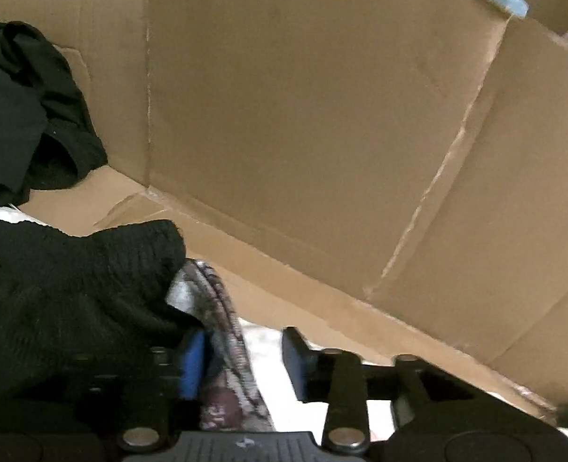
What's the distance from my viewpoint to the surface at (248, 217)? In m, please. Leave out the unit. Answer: 0.257
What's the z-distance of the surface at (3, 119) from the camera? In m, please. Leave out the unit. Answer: 0.223
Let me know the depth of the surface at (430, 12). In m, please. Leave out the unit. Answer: 0.131
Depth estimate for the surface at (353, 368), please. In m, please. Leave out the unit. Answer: 0.088
